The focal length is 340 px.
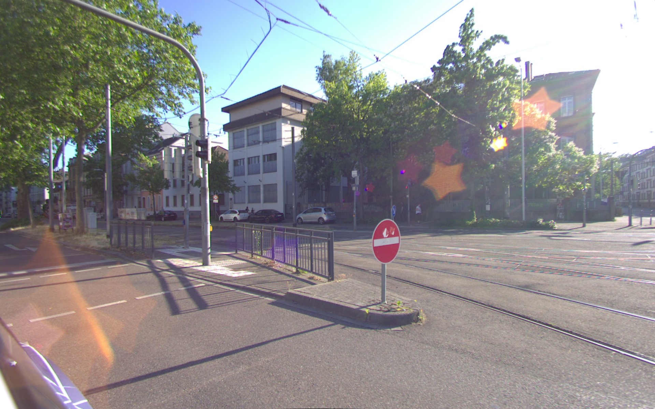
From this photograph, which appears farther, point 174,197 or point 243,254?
point 174,197

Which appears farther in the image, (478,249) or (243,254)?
(478,249)

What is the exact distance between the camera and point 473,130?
66.0 feet

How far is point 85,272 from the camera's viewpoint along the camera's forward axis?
7.95 m

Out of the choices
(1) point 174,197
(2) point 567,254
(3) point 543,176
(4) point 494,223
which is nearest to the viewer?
(2) point 567,254

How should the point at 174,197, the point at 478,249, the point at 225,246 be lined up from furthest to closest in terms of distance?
1. the point at 174,197
2. the point at 225,246
3. the point at 478,249

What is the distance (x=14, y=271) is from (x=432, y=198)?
27.0m

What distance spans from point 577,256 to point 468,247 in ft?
9.85

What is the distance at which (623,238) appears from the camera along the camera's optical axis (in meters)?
14.0

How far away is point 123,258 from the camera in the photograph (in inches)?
390

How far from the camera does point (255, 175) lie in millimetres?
44405

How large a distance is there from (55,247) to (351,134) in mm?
19150

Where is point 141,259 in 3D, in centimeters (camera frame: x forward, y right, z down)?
(961, -511, 154)

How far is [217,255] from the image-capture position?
1032 centimetres

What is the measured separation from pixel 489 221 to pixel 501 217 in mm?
6157

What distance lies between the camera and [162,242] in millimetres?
14311

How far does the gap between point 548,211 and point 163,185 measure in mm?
52605

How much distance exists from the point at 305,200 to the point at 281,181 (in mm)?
4584

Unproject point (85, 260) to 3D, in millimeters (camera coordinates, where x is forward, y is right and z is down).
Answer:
(9982, -6953, 1637)

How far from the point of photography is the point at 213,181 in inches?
1706

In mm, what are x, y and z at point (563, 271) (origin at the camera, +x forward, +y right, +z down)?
(7513, 5322, 1455)

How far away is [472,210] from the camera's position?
23.1 m

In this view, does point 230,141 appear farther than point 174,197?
No
